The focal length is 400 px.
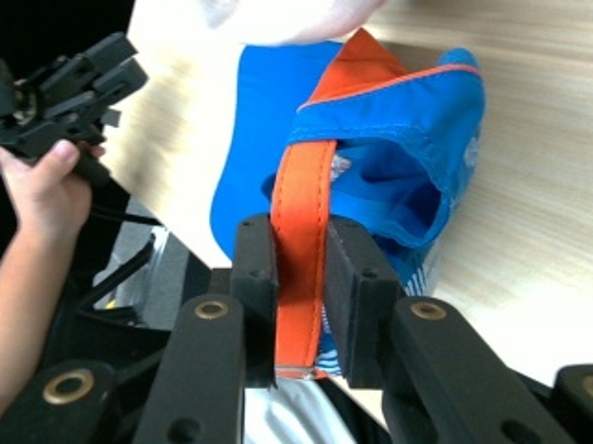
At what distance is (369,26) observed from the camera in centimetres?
26.3

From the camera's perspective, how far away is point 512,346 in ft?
0.691

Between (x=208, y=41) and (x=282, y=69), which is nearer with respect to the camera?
(x=282, y=69)

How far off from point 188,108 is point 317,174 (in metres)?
0.310

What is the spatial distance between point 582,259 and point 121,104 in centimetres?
46.6

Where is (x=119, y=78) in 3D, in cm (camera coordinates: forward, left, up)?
(31.1, 14.2, 11.6)

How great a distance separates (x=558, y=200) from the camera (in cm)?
20.0

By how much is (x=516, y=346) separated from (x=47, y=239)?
1.271 ft

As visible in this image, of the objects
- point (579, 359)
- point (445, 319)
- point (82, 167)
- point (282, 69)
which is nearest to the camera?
point (445, 319)

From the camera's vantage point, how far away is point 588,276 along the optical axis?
192 mm

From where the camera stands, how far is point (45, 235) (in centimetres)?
36.6

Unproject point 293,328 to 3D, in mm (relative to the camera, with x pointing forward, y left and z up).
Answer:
(118, 1, -31)

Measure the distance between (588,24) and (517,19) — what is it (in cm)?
3.0

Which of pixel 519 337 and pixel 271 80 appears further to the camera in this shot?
pixel 271 80

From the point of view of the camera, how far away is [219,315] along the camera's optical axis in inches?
2.74

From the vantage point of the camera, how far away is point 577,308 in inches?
7.66

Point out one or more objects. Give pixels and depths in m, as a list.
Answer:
- orange strap (297, 246): 0.111 m

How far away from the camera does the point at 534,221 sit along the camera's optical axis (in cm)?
20.6
